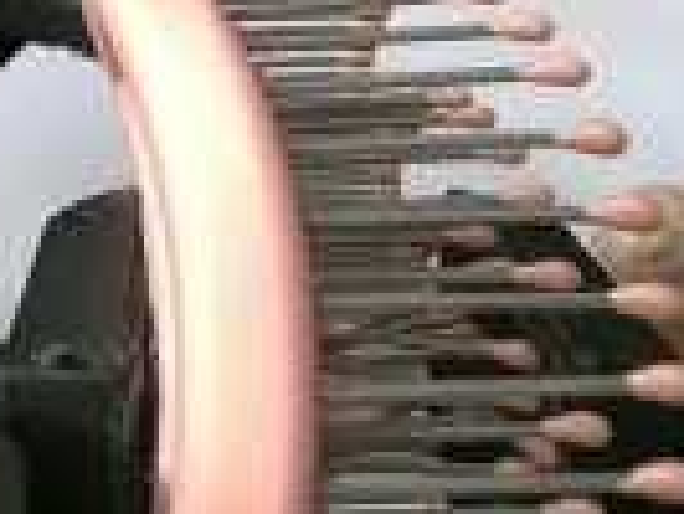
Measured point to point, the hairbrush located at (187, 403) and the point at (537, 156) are thirty-eight centimetres apart.
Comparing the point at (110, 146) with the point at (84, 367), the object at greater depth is the point at (110, 146).
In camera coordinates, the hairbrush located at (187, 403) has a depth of seven centimetres.
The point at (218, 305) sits seven centimetres from the camera.
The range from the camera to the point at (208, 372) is seven centimetres.
